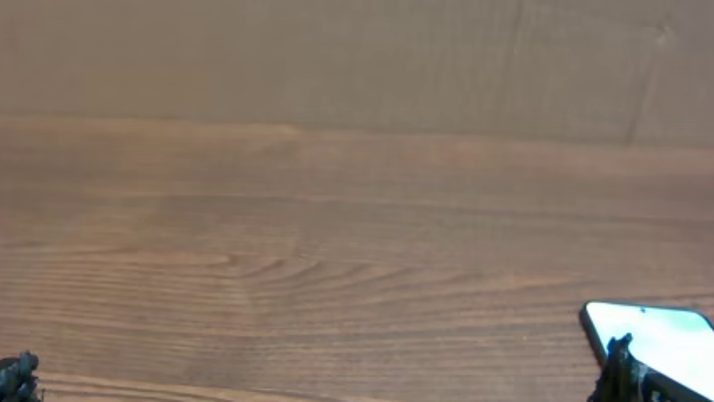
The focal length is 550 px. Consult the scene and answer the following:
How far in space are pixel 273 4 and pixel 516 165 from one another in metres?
0.297

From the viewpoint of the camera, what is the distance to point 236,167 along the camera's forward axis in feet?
1.715

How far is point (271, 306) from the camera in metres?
0.357

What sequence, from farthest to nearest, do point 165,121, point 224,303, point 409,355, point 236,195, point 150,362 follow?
point 165,121 > point 236,195 > point 224,303 > point 409,355 > point 150,362

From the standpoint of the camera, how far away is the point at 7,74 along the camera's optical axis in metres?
0.591

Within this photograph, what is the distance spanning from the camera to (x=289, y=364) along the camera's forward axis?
1.041ft

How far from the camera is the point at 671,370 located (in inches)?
12.88

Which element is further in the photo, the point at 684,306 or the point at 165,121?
the point at 165,121

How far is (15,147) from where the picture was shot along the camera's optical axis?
0.533m

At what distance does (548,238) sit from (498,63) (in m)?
0.222

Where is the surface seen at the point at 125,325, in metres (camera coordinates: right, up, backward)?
(-0.146, -0.078, -0.330)

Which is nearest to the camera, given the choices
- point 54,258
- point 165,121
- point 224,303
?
point 224,303

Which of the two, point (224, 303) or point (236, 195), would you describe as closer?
point (224, 303)

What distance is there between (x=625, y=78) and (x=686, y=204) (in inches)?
6.17

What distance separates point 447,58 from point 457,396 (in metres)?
0.381

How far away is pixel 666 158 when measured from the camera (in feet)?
1.961

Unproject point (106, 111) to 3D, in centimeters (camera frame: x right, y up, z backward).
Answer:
(-29.5, 10.5, -61.3)

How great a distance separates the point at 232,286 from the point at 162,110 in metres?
0.324

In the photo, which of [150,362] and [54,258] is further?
[54,258]

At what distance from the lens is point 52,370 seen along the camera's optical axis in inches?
11.63

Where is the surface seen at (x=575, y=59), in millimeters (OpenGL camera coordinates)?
(224, 147, -590)

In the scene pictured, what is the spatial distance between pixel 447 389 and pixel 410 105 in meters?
0.367

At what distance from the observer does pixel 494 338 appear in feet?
1.146
